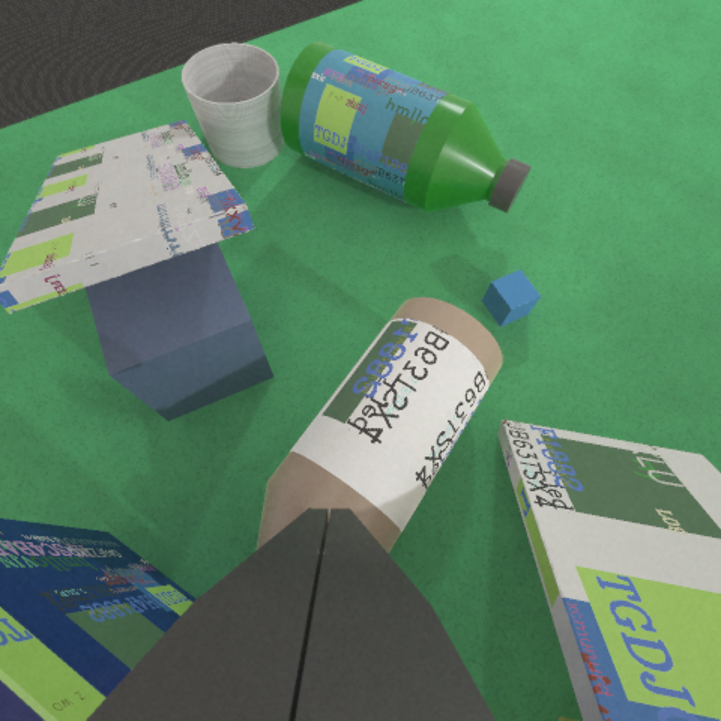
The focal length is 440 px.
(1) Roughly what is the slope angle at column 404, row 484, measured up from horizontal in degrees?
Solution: 43 deg
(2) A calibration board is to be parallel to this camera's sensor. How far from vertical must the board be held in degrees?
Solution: 65 deg
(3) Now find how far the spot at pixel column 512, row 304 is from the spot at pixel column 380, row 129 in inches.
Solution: 5 in
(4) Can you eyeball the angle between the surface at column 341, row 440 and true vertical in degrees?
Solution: 71 deg
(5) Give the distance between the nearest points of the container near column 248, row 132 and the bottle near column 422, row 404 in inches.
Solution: 7 in
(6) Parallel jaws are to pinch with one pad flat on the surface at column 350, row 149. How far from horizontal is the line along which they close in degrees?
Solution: 12 deg
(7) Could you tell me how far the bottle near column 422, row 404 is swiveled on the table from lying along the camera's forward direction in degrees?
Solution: 31 deg
